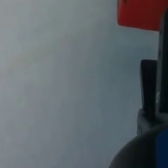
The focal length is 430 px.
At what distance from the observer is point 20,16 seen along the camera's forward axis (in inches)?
11.48

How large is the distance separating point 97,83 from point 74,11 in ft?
0.202

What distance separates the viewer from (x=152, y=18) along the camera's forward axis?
0.748ft

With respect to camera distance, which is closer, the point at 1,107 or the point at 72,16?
the point at 72,16

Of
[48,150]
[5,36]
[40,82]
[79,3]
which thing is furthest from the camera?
[48,150]

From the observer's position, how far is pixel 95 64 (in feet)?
1.019

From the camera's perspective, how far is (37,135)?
0.358 m

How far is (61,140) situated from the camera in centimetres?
36.0

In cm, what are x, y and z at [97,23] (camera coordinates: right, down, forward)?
(0.9, -4.1, 29.0)

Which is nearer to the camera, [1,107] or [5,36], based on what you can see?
[5,36]

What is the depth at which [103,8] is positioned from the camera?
283 millimetres

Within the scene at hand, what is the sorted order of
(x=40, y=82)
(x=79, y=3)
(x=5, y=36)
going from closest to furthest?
(x=79, y=3) → (x=5, y=36) → (x=40, y=82)

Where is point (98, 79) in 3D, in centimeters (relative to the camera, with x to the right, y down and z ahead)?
(1.0, -0.3, 31.9)

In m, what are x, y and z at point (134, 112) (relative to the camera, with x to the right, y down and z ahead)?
(0.039, 0.022, 0.336)

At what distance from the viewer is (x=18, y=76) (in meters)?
0.323

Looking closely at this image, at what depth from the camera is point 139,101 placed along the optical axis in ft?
1.080

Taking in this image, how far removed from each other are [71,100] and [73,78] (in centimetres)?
2.1

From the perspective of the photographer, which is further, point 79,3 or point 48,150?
point 48,150

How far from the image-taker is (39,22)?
0.293m

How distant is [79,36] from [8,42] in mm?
50

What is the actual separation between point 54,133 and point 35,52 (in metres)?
0.080
